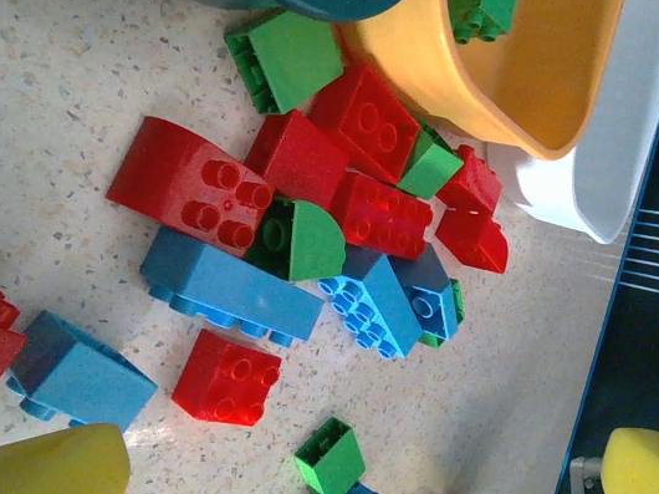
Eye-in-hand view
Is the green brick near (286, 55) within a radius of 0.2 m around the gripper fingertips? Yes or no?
yes

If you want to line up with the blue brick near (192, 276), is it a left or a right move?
left

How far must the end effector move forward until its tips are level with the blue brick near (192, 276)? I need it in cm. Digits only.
6.9

